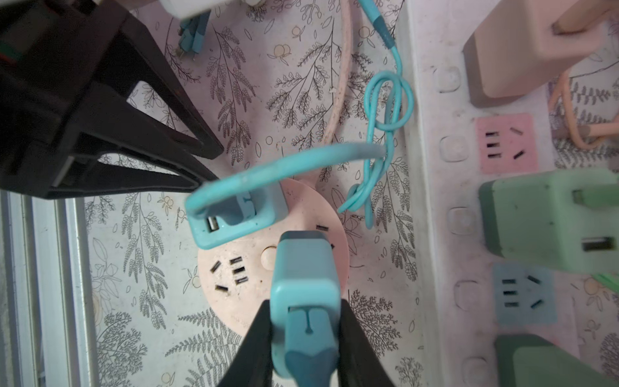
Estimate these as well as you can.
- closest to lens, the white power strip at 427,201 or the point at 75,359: white power strip at 427,201
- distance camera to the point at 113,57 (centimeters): 10.4
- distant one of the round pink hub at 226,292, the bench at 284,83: bench
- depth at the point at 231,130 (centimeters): 17.7
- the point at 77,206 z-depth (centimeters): 18.1
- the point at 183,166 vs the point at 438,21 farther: point at 438,21
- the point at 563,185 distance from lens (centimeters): 9.3
